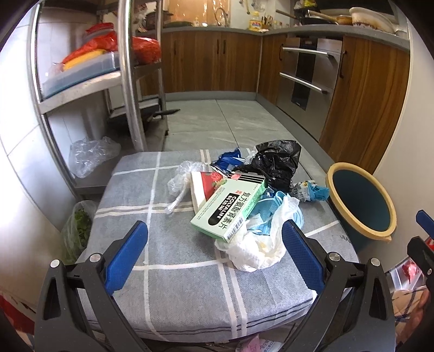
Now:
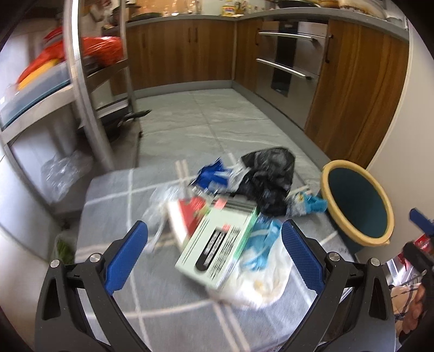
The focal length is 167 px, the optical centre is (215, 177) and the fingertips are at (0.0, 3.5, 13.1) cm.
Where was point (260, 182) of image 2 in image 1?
[269, 159]
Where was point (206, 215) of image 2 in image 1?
[222, 184]
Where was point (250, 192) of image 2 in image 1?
[260, 166]
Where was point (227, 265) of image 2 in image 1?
[236, 219]
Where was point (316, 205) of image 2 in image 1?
[319, 192]
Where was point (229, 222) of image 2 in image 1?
[241, 189]
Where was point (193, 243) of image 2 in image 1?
[209, 203]
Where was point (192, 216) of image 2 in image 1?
[210, 185]
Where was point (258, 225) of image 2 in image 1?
[265, 197]
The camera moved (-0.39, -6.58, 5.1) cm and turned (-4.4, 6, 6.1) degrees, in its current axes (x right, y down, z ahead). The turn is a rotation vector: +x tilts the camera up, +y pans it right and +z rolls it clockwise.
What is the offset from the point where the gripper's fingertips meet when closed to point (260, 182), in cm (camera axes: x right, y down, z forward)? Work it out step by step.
In image 1: (269, 159)
Lens distortion: small
Corrected for the turn = (269, 159) rotated by (4.4, -6, -6.1) degrees = (248, 142)
Parallax in y = 142 − 182 = -40 px
Pixels from centre = 142 − 177 = -35 px
Depth = (focal length × move down − pixels from centre × move ahead) ÷ parallax = (167 × (-6.58) − (-35) × 5.1) ÷ (-40) = (-1098.86 − (-178.5)) ÷ (-40) = -920.36 ÷ (-40) = 23.0 cm
Right of the camera ≈ 6.4 cm
Down from the camera ≈ 0.8 cm
Offset = (right, down, depth) − fingertips = (6.4, 0.8, 23.0) − (0.0, 3.5, 13.1) = (6.4, -2.7, 9.9) cm
Is that point where the fingertips would close? no
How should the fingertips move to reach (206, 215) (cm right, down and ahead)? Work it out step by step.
In image 1: (222, 184)
Lens distortion: small
Corrected for the turn = (222, 184) rotated by (4.4, -6, -6.1) degrees = (205, 171)
Parallax in y = 171 − 215 = -44 px
Pixels from centre = 171 − 177 = -6 px
Depth = (focal length × move down − pixels from centre × move ahead) ÷ parallax = (167 × (-6.58) − (-6) × 5.1) ÷ (-44) = (-1098.86 − (-30.6)) ÷ (-44) = -1068.26 ÷ (-44) = 24.3 cm
Right of the camera = (x − centre x) × depth ÷ focal length = (206 − 215) × 24.3 ÷ 167 = -1.3 cm
Down from the camera = (y − centre y) × depth ÷ focal length = (215 − 177) × 24.3 ÷ 167 = 5.5 cm
Offset = (right, down, depth) − fingertips = (-1.3, 5.5, 24.3) − (0.0, 3.5, 13.1) = (-1.3, 2.0, 11.2) cm
Is that point where the fingertips would close? no
